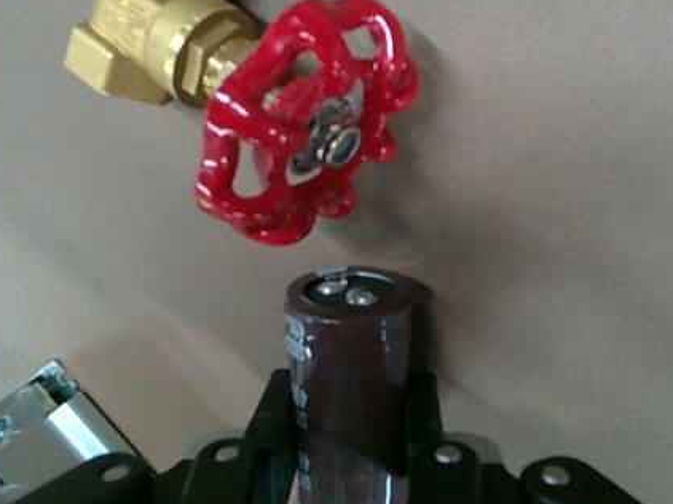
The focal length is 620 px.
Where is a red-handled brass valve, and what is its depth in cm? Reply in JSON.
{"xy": [295, 96], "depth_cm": 10.1}
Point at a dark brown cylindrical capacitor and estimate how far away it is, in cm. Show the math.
Pixel: (348, 315)
Endpoints: (297, 410), (404, 410)
Size in the image = 404 - 297 = 107 px
True size ~ 2.4 cm
Distance = focal length * true size / size in the image = 620 * 2.4 / 107 = 13.9 cm
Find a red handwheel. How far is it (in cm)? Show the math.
Pixel: (319, 128)
Endpoints: (228, 221), (389, 15)
Size in the image = sqrt((389 - 228)**2 + (221 - 15)**2) = 261 px
True size ~ 4.6 cm
Distance = focal length * true size / size in the image = 620 * 4.6 / 261 = 10.9 cm
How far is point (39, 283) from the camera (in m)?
0.185
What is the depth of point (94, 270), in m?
0.178
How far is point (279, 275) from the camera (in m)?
0.161
